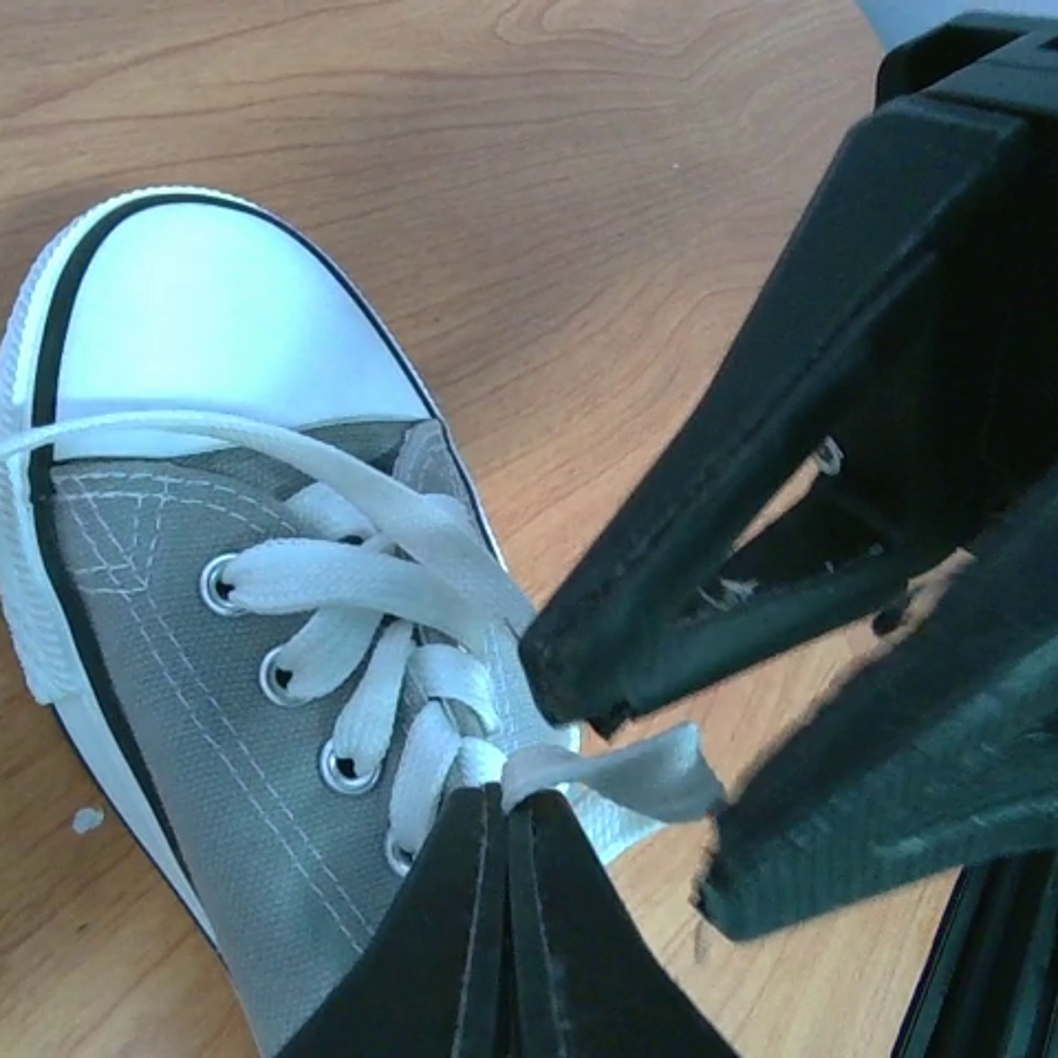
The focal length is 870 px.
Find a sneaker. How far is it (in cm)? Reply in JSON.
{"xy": [263, 607], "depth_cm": 12.7}
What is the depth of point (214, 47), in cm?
21.6
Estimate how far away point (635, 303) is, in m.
0.28
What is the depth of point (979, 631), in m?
0.07
